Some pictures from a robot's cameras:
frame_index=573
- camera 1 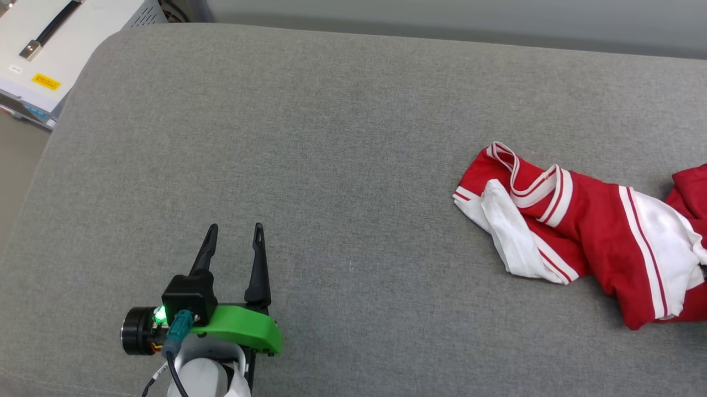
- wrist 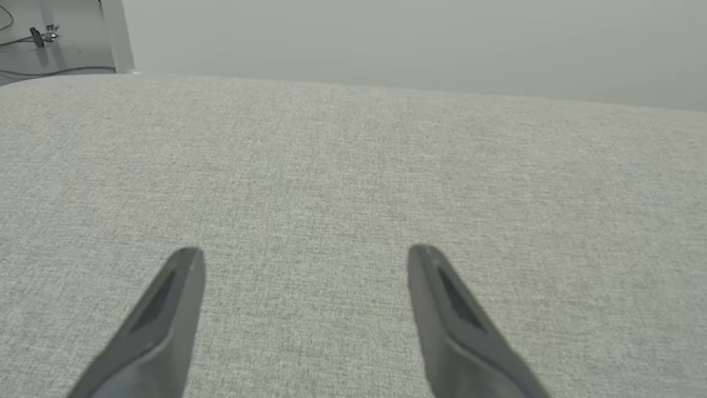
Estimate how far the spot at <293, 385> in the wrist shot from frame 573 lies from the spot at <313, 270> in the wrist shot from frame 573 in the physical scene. 5.7 centimetres
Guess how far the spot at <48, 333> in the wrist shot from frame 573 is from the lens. 18.8 centimetres
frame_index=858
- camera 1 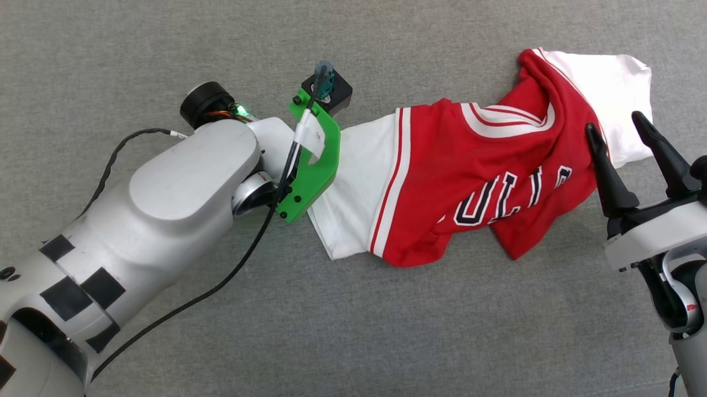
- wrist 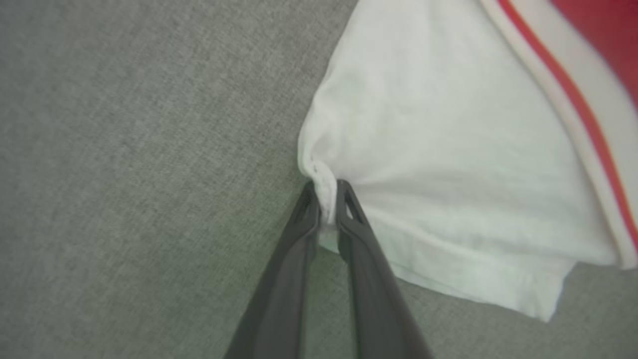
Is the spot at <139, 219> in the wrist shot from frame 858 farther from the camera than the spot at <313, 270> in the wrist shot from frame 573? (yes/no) no
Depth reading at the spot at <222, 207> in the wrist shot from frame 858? 9.3 centimetres
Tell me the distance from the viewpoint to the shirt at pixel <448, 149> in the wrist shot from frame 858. 10.0 centimetres
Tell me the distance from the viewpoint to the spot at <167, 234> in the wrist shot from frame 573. 23.6 centimetres
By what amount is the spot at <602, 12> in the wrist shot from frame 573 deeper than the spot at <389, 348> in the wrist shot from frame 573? 37.7 centimetres
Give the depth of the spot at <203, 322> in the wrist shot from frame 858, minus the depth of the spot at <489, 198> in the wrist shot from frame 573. -17.5 centimetres
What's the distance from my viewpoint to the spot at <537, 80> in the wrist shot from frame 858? 9.8 centimetres
